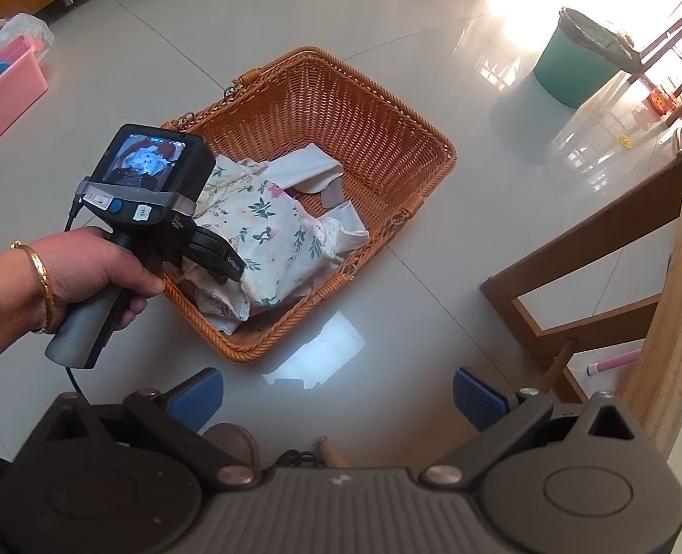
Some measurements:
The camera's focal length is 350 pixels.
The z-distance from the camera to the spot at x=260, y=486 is 5.2 cm.
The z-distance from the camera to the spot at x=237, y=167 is 53.6 cm.
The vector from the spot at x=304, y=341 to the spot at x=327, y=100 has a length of 39.9 cm.
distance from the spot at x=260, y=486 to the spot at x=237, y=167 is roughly 54.9 cm
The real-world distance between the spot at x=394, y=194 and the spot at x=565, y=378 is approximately 46.4 cm.
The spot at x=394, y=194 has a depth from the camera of 59.2 cm.
